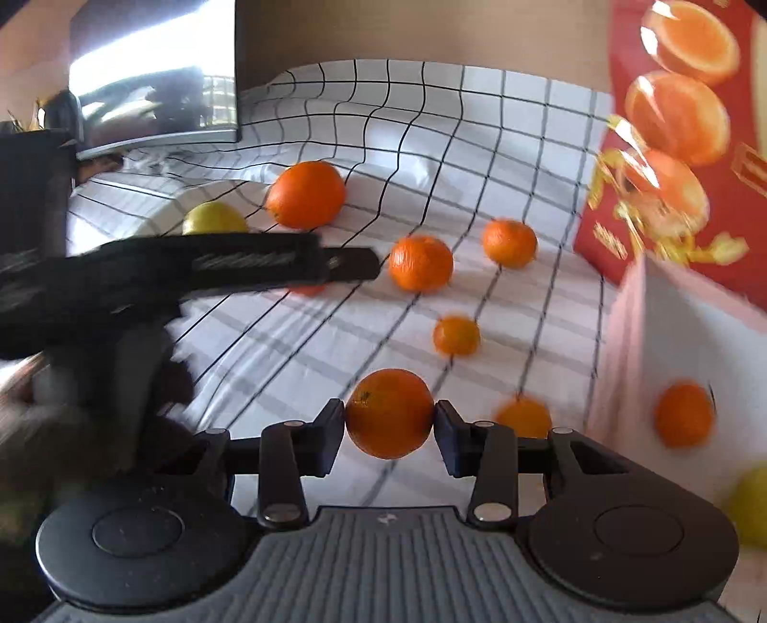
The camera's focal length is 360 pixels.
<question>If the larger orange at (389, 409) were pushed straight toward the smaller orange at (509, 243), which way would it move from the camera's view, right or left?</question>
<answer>Right.</answer>
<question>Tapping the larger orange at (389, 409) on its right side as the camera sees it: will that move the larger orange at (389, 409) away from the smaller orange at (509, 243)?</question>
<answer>Yes.</answer>
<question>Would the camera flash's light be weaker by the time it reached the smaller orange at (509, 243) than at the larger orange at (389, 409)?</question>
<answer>Yes.</answer>
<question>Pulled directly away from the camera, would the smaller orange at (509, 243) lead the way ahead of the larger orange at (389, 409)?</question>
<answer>Yes.</answer>
